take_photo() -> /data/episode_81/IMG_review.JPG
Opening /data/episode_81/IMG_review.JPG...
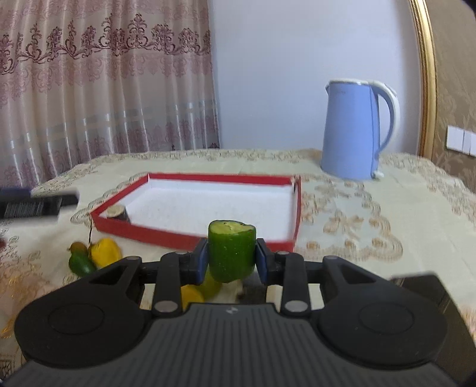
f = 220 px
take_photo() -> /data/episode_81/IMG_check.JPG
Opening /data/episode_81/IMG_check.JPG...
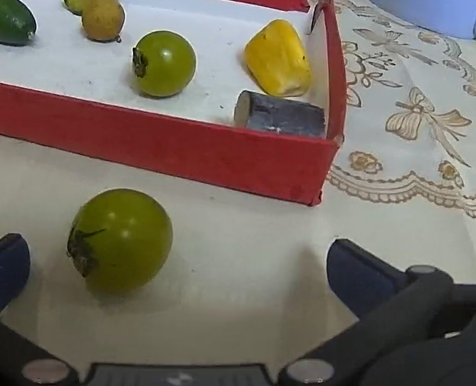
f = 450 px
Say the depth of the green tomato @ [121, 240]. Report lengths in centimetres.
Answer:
11.7
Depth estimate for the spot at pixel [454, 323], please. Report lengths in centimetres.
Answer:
8.7
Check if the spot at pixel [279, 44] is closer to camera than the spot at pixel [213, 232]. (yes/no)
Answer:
No.
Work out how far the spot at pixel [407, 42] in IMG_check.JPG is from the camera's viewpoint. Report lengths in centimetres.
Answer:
36.9
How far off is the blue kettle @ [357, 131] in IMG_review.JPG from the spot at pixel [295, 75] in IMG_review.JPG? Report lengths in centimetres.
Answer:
84.6
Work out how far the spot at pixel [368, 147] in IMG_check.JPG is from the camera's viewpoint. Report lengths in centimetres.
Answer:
23.7
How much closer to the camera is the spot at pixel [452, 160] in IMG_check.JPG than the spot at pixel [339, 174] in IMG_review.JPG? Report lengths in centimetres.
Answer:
23.5
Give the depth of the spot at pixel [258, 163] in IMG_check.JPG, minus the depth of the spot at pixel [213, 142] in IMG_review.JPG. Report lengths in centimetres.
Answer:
-135.2
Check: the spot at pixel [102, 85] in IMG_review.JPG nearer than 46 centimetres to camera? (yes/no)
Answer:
No.
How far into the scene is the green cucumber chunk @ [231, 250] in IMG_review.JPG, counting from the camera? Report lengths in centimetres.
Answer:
11.5
